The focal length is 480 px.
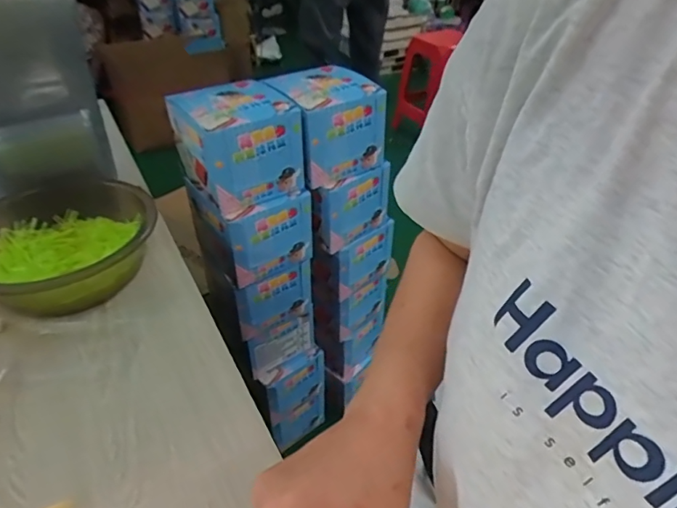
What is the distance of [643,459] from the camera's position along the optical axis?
0.536ft

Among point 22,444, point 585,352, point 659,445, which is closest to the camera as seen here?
point 659,445

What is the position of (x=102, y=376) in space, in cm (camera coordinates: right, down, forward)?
(-24.4, 12.7, 50.1)

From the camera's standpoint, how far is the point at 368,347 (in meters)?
1.14

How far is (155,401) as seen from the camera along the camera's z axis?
473mm

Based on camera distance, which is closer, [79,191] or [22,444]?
[22,444]

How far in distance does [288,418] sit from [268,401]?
0.10 metres

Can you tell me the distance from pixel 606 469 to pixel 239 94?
0.70m

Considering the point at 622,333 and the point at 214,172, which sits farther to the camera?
the point at 214,172

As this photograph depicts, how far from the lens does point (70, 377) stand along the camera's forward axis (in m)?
0.51

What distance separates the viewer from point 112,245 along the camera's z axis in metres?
0.64

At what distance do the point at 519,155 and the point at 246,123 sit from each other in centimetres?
52.2

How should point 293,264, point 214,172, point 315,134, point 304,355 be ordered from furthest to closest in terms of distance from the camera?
1. point 304,355
2. point 293,264
3. point 315,134
4. point 214,172

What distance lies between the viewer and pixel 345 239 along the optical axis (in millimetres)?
869

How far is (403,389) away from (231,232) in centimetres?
49.9

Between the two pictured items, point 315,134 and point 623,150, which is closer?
point 623,150

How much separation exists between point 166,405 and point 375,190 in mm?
534

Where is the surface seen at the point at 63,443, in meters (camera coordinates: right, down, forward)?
(-0.252, 0.173, 0.444)

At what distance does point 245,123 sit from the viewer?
671 mm

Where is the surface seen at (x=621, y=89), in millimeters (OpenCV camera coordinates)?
(106, -62, 180)

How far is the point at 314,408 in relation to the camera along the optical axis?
1.12m

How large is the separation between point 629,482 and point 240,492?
314 mm

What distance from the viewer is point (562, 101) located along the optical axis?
0.654 ft
